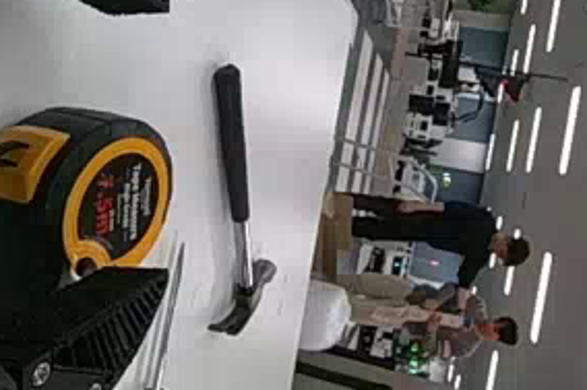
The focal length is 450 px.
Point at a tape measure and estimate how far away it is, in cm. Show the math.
Pixel: (69, 207)
Opposite edges: (29, 118), (81, 274)
Span in pixels = sqrt((81 - 29)^2 + (274 - 118)^2) = 164 px
Real span: about 6.4 cm
Depth = focal length * real span / span in pixels = 450 * 6.4 / 164 = 17.6 cm
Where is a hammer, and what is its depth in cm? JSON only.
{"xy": [257, 275], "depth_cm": 45.2}
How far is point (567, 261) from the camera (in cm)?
557.3
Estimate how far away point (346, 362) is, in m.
2.921
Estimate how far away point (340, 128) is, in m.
4.213
